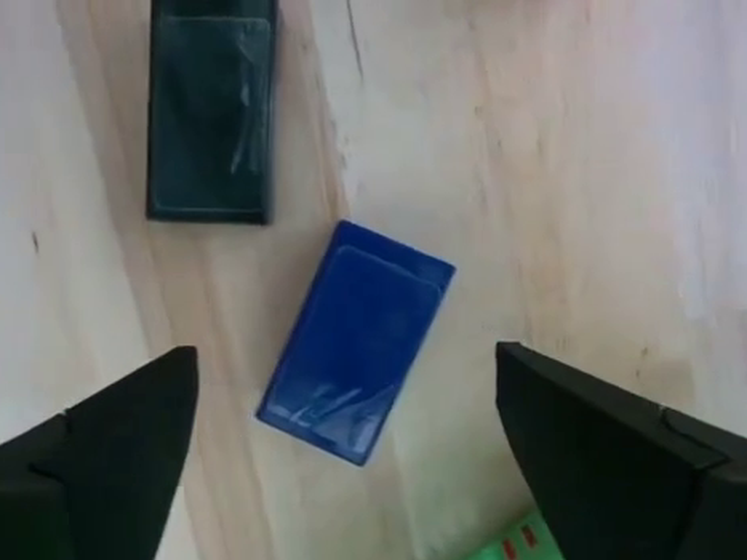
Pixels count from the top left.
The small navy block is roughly 34 millimeters across.
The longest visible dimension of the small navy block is 61 millimeters.
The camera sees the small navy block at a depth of 144 millimeters.
